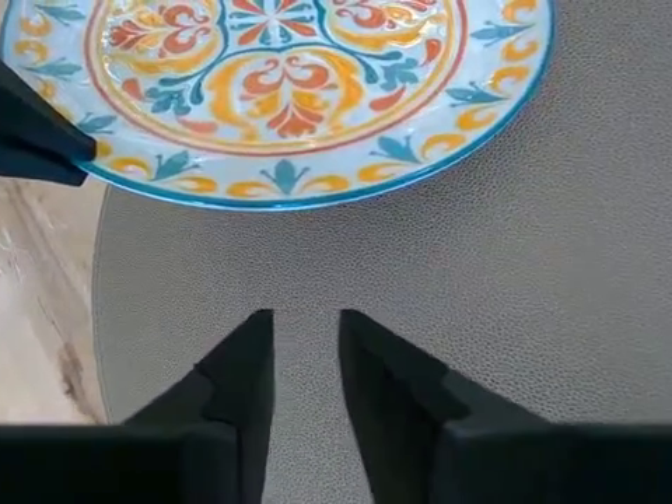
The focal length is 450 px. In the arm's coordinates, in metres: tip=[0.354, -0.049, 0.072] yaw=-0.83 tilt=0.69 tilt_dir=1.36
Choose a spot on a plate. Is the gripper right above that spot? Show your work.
Plate: pixel (377, 79)
Where the gripper would land: (382, 332)
Offset right in the picture ≈ 0.010 m
Offset up in the picture ≈ 0.084 m
Picture right, in the arm's axes = (cos(yaw), sin(yaw)) = (cos(-0.83), sin(-0.83)) = (0.675, -0.738)
Picture up, in the arm's axes = (-sin(yaw), cos(yaw)) = (0.738, 0.675)
Move = offset right × picture right + offset up × picture up = 0.010 × (0.675, -0.738) + 0.084 × (0.738, 0.675) = (0.069, 0.049) m
New position = tip + move = (0.354, -0.049) + (0.069, 0.049) = (0.423, 0.000) m
Length of the move = √(0.069² + 0.049²) = 0.085 m
Lined up (within 0.02 m)? 0.085 ≥ 0.02, so no
